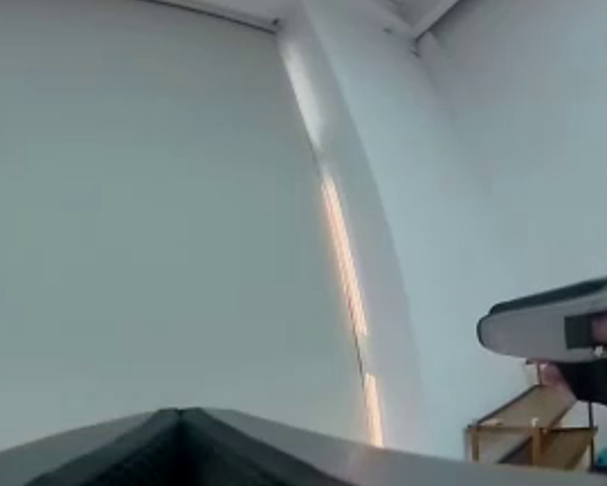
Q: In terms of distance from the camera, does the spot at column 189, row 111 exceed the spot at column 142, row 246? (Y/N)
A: Y
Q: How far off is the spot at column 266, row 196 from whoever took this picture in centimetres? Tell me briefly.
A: The camera is 120.9 centimetres from the spot at column 266, row 196.
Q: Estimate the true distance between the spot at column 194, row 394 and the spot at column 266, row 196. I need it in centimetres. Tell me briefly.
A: I'd say 70.2 centimetres.
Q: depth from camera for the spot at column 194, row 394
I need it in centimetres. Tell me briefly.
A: Estimated at 83.1 centimetres.
